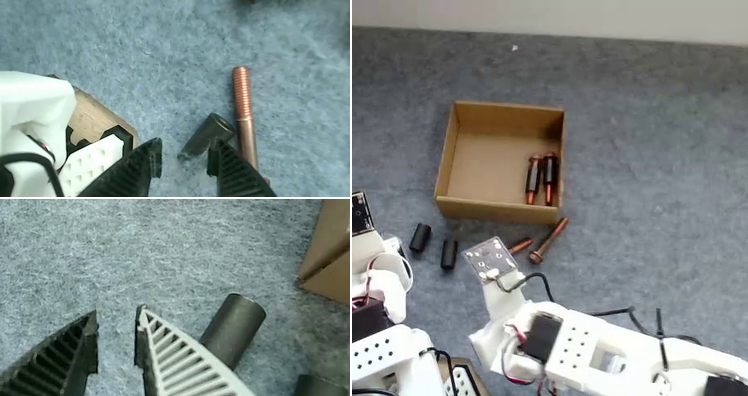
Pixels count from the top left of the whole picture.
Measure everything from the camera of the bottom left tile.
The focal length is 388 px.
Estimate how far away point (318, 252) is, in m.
0.154
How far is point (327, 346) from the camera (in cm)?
16.4
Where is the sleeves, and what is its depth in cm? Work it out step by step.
Position in the image: (233, 328)
Endpoints: (214, 317), (251, 340)
Apparent span = √((251 - 214)² + (340 - 317)²) = 44 px
Real span ≈ 1.7 cm
Distance = focal length · real span / apparent span = 388 · 1.7 / 44 = 15.0 cm
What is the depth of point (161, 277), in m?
0.181
